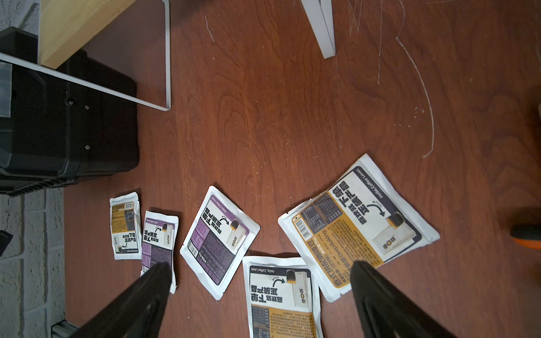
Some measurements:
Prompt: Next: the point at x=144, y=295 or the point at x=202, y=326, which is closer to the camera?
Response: the point at x=144, y=295

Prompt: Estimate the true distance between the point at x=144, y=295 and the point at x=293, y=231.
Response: about 169 mm

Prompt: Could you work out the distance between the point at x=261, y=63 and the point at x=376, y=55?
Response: about 138 mm

